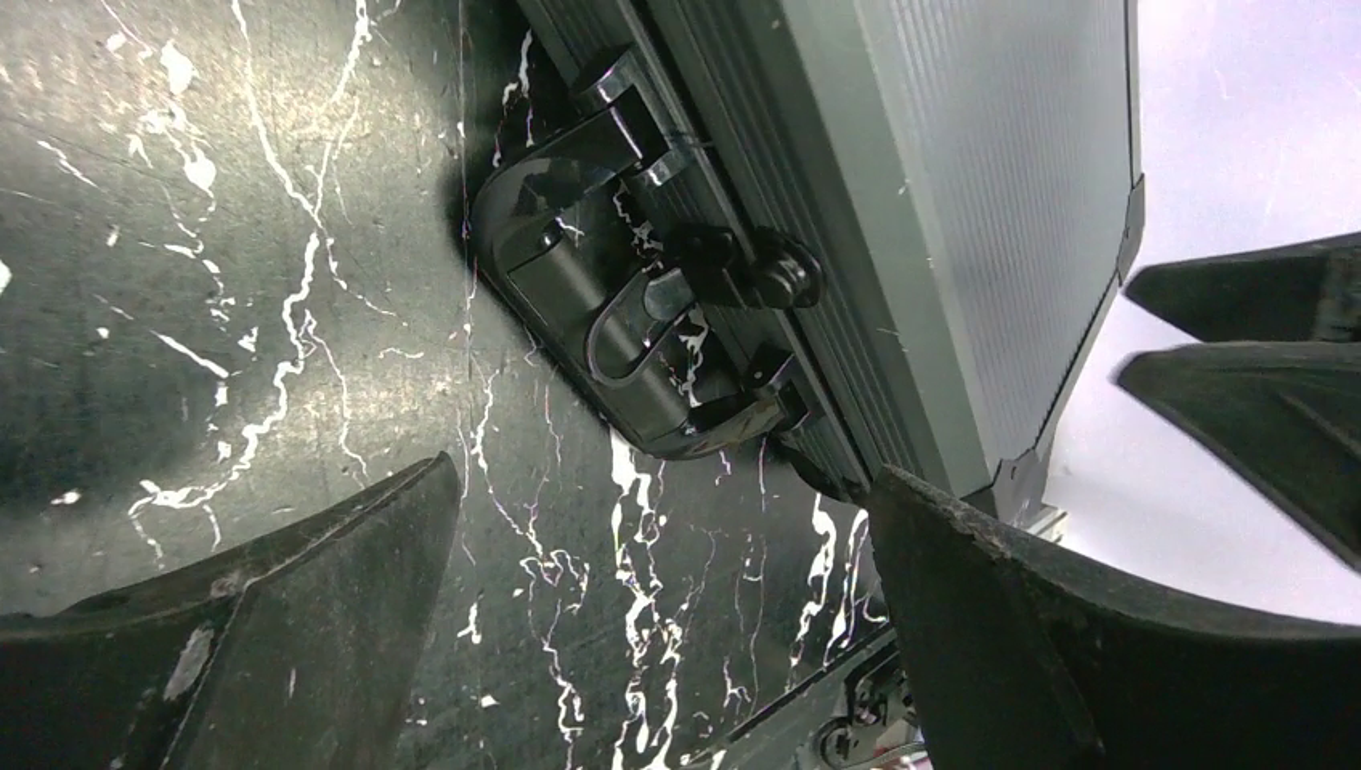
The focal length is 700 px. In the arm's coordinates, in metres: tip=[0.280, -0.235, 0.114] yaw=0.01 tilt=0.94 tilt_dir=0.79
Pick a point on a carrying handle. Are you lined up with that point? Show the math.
Carrying handle: pixel (634, 329)
Where the gripper would land, going straight down: (442, 387)
Offset right in the picture ≈ 0.059 m
Offset up in the picture ≈ 0.013 m
Picture right, in the arm's axes = (cos(yaw), sin(yaw)) = (cos(0.01), sin(0.01)) = (1.000, 0.010)
Picture up, in the arm's axes = (-sin(yaw), cos(yaw)) = (-0.010, 1.000)
Move = offset right * picture right + offset up * picture up = 0.059 * (1.000, 0.010) + 0.013 * (-0.010, 1.000) = (0.059, 0.014) m
Goal = tip + move = (0.280, -0.235) + (0.059, 0.014) = (0.339, -0.221) m
Length of the move = sqrt(0.059^2 + 0.014^2) = 0.061 m
Lined up (within 0.02 m)? 0.061 >= 0.02, so no
